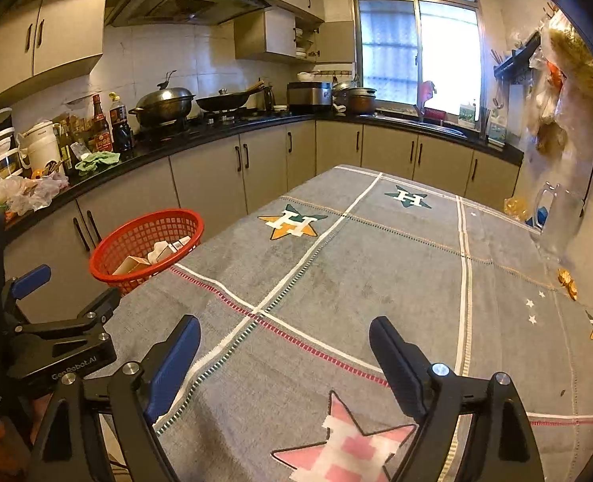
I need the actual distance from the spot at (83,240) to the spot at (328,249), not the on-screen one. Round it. Approx. 0.78 meters
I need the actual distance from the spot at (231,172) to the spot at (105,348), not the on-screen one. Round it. Approx. 1.10 meters
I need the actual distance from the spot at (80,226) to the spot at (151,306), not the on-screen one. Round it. Approx. 0.65 meters
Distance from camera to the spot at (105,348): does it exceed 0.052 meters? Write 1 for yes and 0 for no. 1
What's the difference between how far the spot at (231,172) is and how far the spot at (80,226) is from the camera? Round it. Approx. 0.55 meters
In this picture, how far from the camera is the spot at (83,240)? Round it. Approx. 0.57 meters
